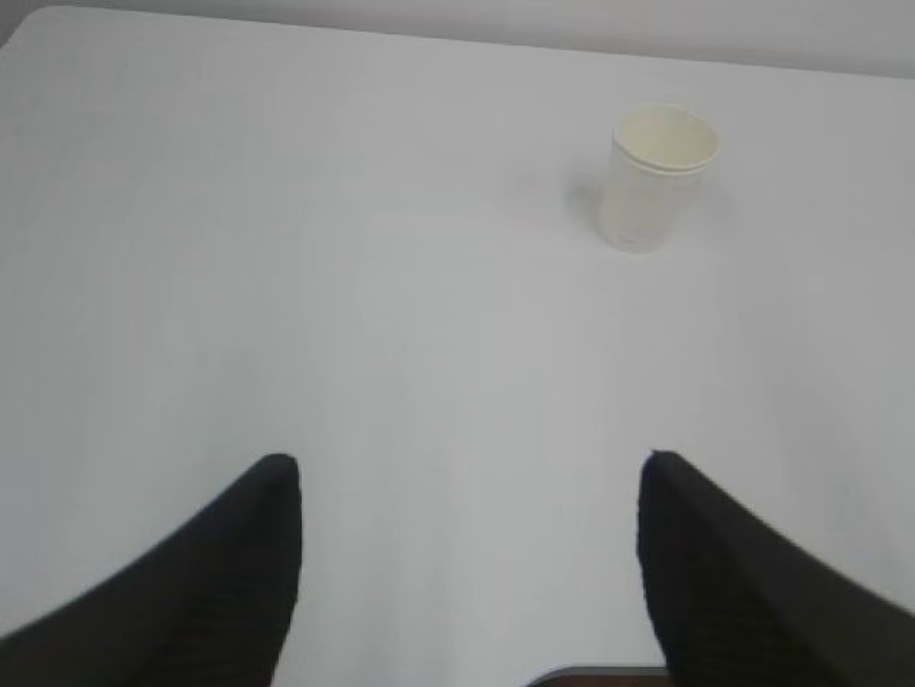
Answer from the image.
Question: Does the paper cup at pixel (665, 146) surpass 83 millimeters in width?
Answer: No.

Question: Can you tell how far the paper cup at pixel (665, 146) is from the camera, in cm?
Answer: 51.1 centimeters.

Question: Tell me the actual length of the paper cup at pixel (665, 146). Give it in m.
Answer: 0.104 meters.

